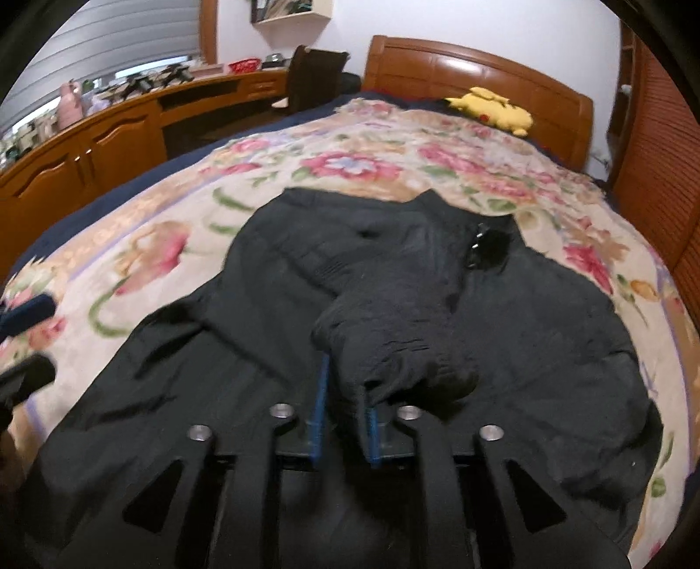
Prompt: depth of the point at x=262, y=100
I need it in inches. Reply in plain English.
Response: The point at x=262, y=100 sits 49.4 inches from the camera.

Prompt: The point at x=512, y=380 or the point at x=345, y=473, which one's closer? Reply in plain English.
Response: Of the two, the point at x=345, y=473 and the point at x=512, y=380, the one nearest the camera is the point at x=345, y=473.

Prompt: Please identify which of the point at x=140, y=159 and the point at x=386, y=374 is nearest the camera. Reply in plain English.
Response: Of the point at x=140, y=159 and the point at x=386, y=374, the one in front from the camera's view is the point at x=386, y=374.

Prompt: The point at x=491, y=254 is how far from the camera (inches)? Reply in plain English.
Response: In this image, the depth of the point at x=491, y=254 is roughly 11.7 inches.

Prompt: Estimate the camera's range to the point at x=463, y=75. I need it in inches. Reply in plain English.
Response: Measured from the camera, the point at x=463, y=75 is 41.1 inches away.

Prompt: Let me check the distance from the point at x=140, y=159 to the point at x=512, y=380. I need it in inches. Reply in plain English.
Response: Measured point to point, the point at x=140, y=159 and the point at x=512, y=380 are 51.5 inches apart.

Prompt: Please estimate how far the point at x=463, y=75 lies from the point at x=262, y=100. I need it in inches. Reply in plain English.
Response: The point at x=262, y=100 lies at a distance from the point at x=463, y=75 of about 46.7 inches.

